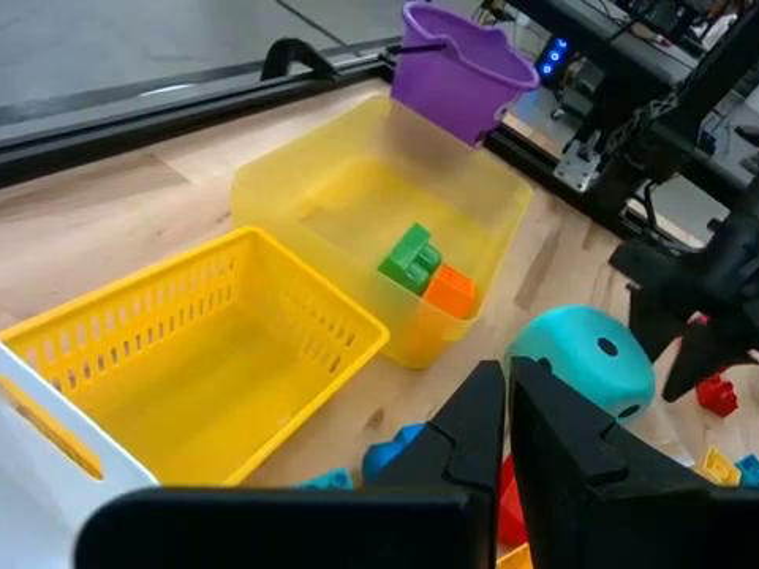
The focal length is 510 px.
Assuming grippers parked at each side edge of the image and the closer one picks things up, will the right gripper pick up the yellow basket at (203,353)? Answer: no
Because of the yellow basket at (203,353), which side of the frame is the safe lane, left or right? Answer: right
